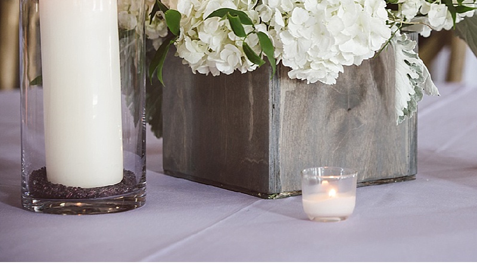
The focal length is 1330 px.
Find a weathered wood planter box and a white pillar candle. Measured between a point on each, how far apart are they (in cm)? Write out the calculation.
Weathered wood planter box: pixel (284, 128), depth ≈ 134.5 cm
White pillar candle: pixel (81, 83), depth ≈ 125.9 cm
Gap across the image ≈ 19.6 cm
Depth gap = 134.5 − 125.9 = 8.6 cm
Distance = √(gap across the image² + depth gap²) = √(19.6² + 8.6²) = 21.4 cm
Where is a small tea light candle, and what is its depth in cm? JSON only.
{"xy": [329, 193], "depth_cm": 125.3}
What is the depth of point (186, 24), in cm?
130.3
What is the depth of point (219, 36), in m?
1.291
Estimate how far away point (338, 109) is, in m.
1.377
